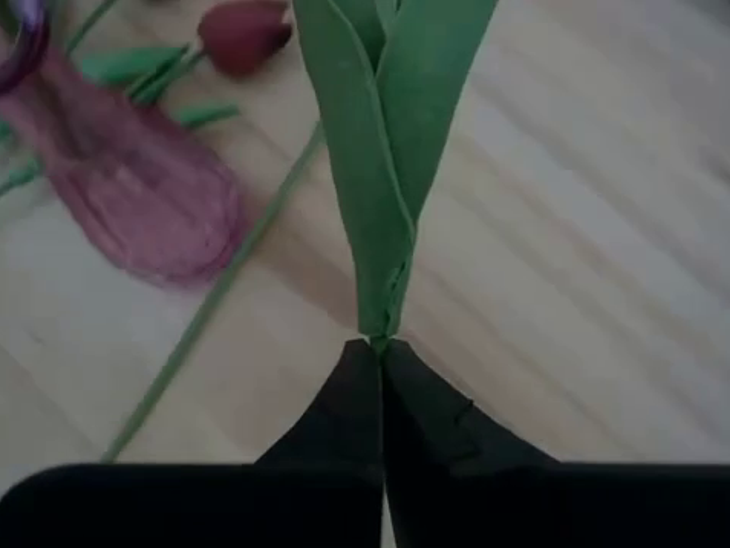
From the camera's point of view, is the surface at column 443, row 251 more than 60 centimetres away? no
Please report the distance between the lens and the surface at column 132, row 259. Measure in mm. 221 millimetres or so.
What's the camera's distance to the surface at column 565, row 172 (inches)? About 10.0 inches.
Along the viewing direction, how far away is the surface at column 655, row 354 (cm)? Its depth is about 23.6 centimetres.
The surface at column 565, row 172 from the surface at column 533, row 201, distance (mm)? My estimate is 23 millimetres.
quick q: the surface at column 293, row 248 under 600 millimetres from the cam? yes
